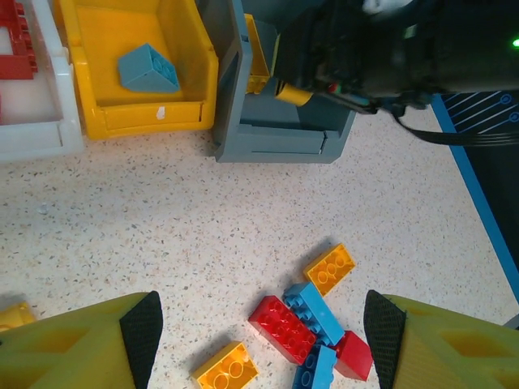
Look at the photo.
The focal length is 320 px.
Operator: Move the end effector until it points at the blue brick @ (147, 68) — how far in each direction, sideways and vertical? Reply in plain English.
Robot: 0.115 metres left and 0.043 metres up to line up with the blue brick @ (147, 68).
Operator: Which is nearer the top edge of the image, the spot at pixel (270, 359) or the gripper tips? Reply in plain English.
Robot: The gripper tips are nearer the top of the image than the spot at pixel (270, 359).
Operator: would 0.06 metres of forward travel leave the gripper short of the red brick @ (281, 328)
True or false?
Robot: true
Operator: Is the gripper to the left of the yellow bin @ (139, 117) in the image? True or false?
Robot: false
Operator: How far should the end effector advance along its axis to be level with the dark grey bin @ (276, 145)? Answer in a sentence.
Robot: That'd be 0.251 metres.
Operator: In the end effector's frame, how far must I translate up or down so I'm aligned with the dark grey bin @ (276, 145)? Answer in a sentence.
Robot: In the gripper's own frame, the vertical correction needed to align with the dark grey bin @ (276, 145) is 0.032 metres down.
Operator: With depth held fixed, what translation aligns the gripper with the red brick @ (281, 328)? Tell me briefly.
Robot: 0.017 metres right and 0.178 metres down in the tool frame.
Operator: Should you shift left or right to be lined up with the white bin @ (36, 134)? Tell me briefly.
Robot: From what I can see, left.
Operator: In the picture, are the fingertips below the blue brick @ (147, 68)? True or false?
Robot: True.
